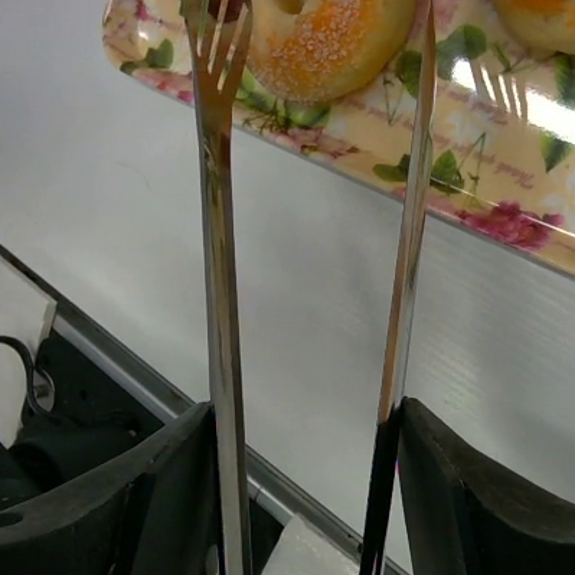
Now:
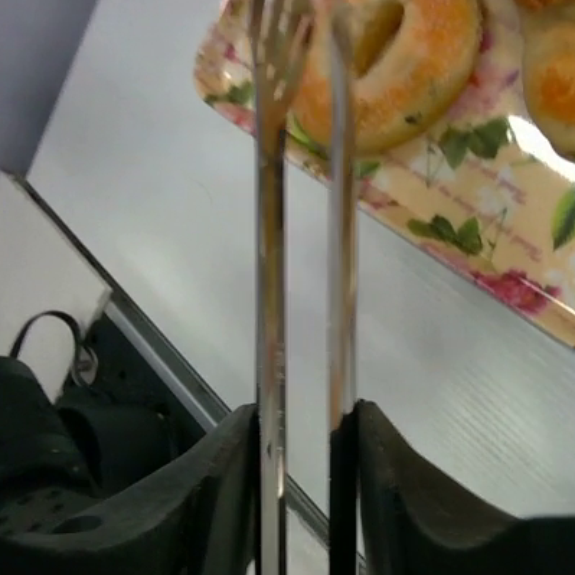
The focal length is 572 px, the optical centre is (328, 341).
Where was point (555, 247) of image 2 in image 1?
[548, 168]
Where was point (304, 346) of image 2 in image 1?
[279, 329]
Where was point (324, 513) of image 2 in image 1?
[331, 511]
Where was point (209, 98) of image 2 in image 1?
[126, 66]
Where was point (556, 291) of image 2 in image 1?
[557, 219]
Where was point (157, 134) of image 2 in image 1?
[76, 120]
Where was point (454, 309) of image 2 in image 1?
[442, 259]
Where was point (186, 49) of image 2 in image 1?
[92, 17]
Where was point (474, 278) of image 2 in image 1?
[461, 219]
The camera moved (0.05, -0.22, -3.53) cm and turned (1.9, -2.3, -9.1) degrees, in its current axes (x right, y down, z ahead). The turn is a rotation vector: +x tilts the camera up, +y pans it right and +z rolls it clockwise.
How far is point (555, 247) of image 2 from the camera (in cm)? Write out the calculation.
Same point in image 1: (548, 168)
Lens distortion: small
Corrected for the turn = (548, 168) rotated by (-1.9, 2.3, 9.1) degrees = (596, 225)
Disparity in x = 596 - 555 = 41 px
Pixels from centre = 596 - 328 = 268 px
Depth = (focal length * move right - pixels from centre * move ahead) / disparity = (572 * 0.05 - 268 * (-3.53)) / 41 = (28.6 - (-946.04)) / 41 = 974.64 / 41 = 23.8 cm
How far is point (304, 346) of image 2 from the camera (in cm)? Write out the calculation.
Same point in image 1: (279, 329)
Lens distortion: small
Corrected for the turn = (279, 329) rotated by (-1.9, 2.3, 9.1) degrees = (303, 342)
Disparity in y = 342 - 346 = -4 px, too small to triangulate
Estimated depth ≈ 30.8 cm
